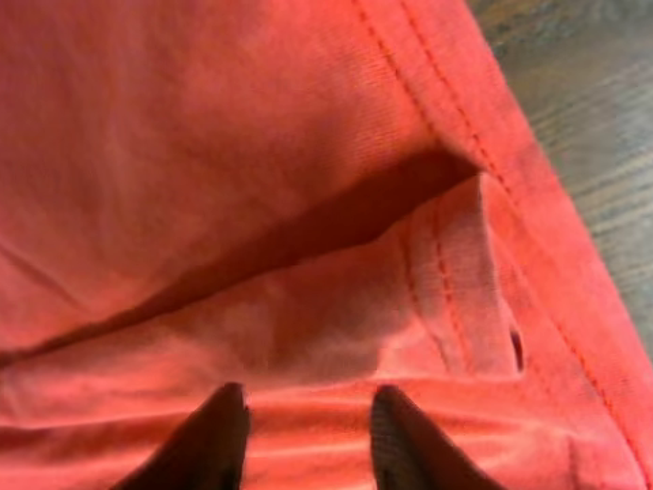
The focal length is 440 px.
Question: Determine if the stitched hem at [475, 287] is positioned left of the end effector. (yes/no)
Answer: no

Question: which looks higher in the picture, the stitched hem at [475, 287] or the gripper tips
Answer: the stitched hem at [475, 287]

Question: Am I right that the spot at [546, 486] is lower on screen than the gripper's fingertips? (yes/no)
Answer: yes

